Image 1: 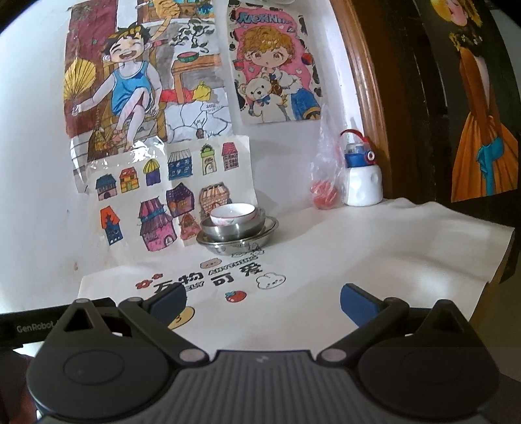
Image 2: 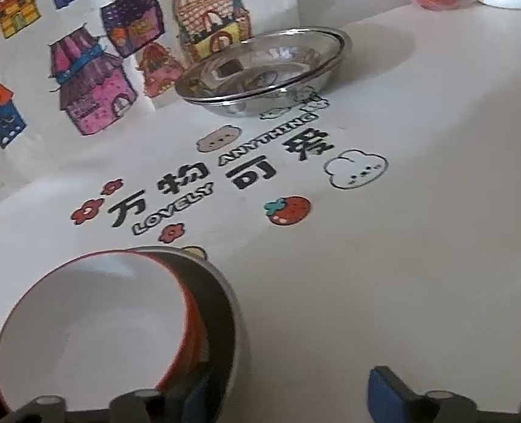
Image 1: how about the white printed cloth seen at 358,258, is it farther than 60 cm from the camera no
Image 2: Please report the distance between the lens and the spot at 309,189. Somewhere near 28.8 cm.
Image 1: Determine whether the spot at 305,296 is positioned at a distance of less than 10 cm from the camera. no
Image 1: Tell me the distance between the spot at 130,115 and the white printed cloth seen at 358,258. approx 51.2 cm
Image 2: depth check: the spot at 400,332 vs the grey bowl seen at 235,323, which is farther The spot at 400,332 is more distant.
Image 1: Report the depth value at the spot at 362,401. The spot at 362,401 sits about 3.7 cm away.
